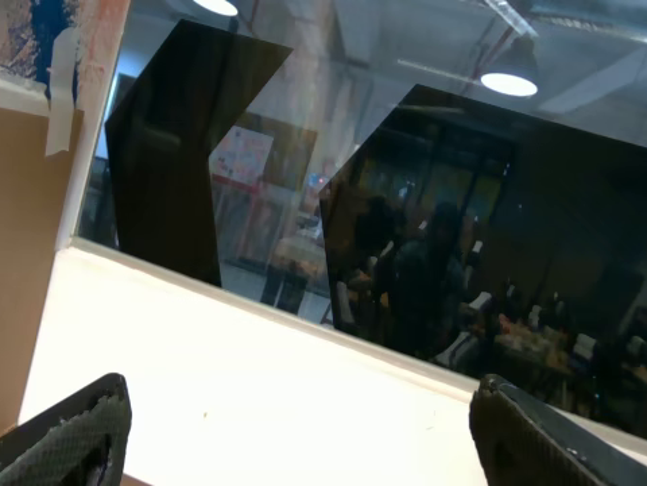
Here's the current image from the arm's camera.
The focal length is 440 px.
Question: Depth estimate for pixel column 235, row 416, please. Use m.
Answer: Estimated at 0.744 m.

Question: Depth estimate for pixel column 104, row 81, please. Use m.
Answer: Estimated at 0.731 m.

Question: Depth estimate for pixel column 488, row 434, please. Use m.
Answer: Estimated at 0.089 m.

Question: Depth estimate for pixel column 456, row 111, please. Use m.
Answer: Estimated at 0.695 m.

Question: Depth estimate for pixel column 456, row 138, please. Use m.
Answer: Estimated at 0.699 m.

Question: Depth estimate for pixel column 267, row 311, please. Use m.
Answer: Estimated at 0.743 m.

